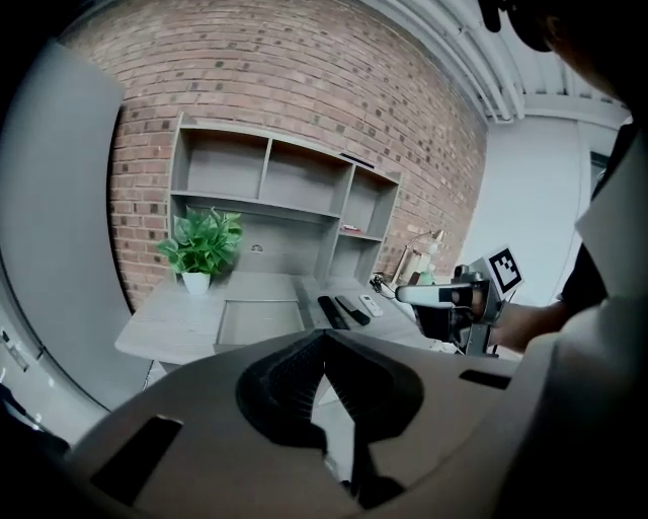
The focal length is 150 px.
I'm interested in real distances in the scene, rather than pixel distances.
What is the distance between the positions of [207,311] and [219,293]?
0.100 metres

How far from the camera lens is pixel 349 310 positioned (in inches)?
22.63

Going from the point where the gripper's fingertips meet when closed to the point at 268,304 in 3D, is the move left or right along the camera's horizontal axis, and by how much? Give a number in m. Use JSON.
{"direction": "left", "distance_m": 0.183}

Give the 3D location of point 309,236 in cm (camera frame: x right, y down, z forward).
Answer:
(-6.4, -9.9, 71.8)

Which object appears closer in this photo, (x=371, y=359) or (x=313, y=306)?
(x=371, y=359)

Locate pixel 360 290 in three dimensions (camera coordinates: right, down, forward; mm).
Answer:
(198, 171, 772)

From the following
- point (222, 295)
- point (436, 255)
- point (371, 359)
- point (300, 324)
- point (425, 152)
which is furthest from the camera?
point (436, 255)

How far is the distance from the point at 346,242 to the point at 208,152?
29.50 inches

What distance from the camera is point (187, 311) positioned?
0.366 meters

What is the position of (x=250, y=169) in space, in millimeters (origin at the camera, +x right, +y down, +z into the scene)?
(-280, -341, 516)

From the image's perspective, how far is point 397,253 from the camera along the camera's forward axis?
0.990 metres

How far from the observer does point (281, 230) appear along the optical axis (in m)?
0.662

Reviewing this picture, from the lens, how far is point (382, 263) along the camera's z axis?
96.8 centimetres

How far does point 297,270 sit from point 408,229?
0.770 meters

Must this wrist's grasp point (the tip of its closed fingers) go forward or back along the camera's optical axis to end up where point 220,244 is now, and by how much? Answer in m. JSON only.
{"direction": "forward", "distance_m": 0.288}

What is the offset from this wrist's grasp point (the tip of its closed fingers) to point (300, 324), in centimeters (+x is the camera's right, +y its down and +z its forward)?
(-7.5, 14.7, 32.0)

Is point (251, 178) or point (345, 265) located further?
point (345, 265)

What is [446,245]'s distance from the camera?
1204 millimetres

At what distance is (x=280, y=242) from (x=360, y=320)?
47.3cm

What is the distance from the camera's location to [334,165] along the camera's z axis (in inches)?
23.36

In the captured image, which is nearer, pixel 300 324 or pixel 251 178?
pixel 300 324

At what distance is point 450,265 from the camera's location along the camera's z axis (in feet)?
4.538

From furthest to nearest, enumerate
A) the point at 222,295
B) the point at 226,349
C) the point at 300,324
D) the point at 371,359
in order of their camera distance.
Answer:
the point at 222,295 → the point at 300,324 → the point at 226,349 → the point at 371,359

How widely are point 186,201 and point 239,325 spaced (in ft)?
1.674

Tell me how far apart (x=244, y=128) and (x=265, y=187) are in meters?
0.258

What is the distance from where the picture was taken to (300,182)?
0.604 meters

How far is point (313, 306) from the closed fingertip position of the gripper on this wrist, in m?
0.484
